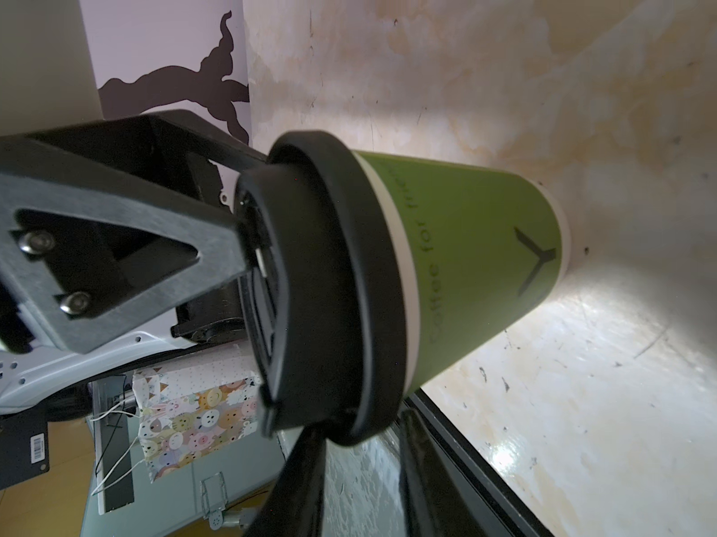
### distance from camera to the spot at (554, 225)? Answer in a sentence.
The distance between the camera and the spot at (554, 225) comes out to 114 mm.

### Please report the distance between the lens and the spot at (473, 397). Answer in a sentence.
The camera depth at the spot at (473, 397) is 189 mm.

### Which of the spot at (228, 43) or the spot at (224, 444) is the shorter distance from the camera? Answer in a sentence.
Looking at the spot at (228, 43) and the spot at (224, 444), what sits nearer the lens is the spot at (228, 43).

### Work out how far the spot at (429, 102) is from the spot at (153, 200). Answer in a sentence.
The spot at (429, 102) and the spot at (153, 200) are 157 mm apart.

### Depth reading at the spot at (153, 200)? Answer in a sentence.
The picture puts the spot at (153, 200) at a depth of 85 mm.

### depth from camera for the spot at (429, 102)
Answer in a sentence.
The camera is separated from the spot at (429, 102) by 178 mm.

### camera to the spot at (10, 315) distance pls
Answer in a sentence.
The picture puts the spot at (10, 315) at a depth of 106 mm.

